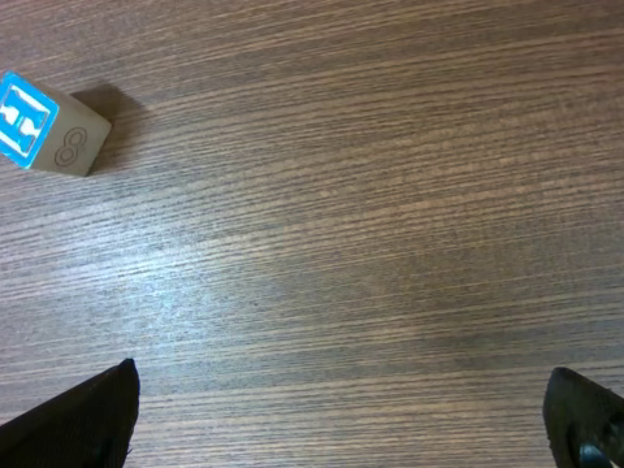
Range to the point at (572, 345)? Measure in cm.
15.7 centimeters

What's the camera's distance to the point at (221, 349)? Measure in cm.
19.3 centimeters

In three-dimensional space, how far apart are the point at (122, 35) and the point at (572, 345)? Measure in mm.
239 millimeters

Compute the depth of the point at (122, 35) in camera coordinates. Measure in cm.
20.4 centimeters

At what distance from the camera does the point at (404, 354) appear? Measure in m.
0.173 meters

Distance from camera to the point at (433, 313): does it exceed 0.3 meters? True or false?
false

